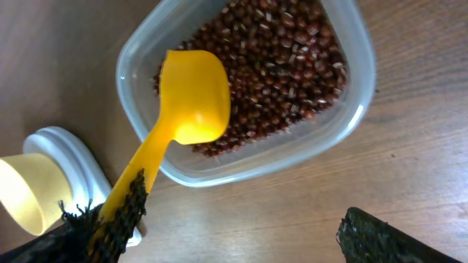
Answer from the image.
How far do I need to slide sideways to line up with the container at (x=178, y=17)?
Left 3.4 cm
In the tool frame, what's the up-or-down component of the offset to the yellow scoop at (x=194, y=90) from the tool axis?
Up 3.1 cm
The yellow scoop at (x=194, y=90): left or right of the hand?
Left
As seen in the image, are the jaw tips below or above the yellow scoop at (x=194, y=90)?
Below
